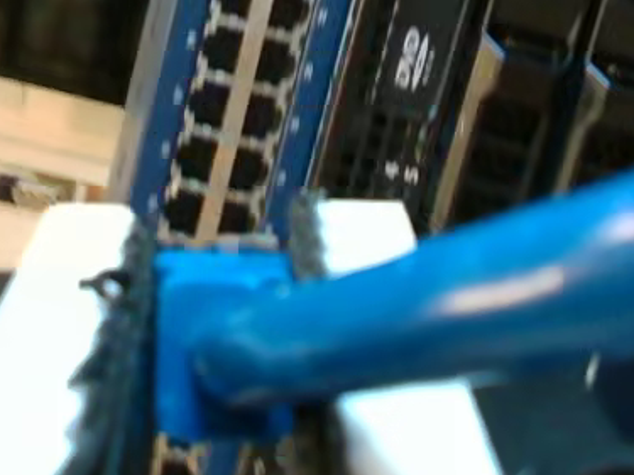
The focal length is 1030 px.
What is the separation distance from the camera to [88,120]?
2.811 m

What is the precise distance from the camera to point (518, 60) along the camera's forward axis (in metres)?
0.261

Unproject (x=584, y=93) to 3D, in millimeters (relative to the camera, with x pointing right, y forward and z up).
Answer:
(68, 268, 36)

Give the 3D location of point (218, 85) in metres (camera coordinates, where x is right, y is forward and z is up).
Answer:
(-0.025, 0.264, 0.039)

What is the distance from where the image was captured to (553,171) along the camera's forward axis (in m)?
0.272

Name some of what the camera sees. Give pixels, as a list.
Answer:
- cable (509, 289)

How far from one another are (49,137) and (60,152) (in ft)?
0.168

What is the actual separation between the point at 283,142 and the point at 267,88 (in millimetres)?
15

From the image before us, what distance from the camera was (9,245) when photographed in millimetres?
2861

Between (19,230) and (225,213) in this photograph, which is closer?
(225,213)

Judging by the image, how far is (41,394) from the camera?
0.235ft

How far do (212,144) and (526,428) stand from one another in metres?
0.204

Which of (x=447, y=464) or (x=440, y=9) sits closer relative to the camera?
(x=447, y=464)

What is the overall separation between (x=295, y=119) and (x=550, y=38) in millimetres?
67

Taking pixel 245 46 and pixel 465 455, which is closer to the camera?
pixel 465 455

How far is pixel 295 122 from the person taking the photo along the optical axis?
0.270 m

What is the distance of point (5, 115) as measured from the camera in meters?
2.777

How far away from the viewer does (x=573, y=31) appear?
0.267 m
